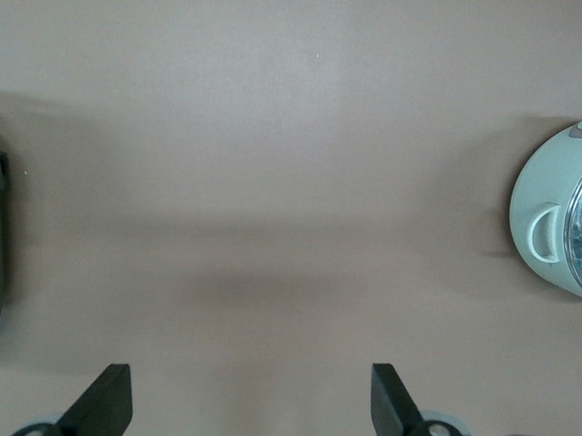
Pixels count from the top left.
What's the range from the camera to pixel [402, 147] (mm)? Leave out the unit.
585
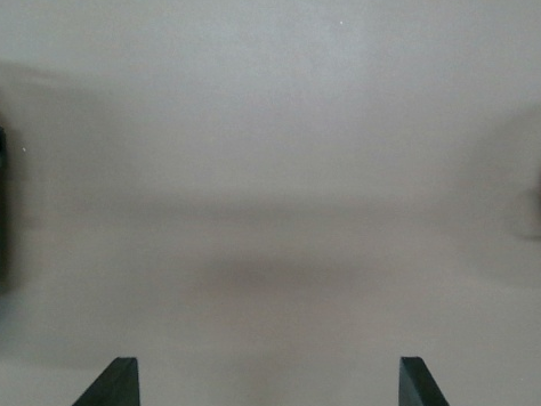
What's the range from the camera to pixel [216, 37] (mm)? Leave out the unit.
558
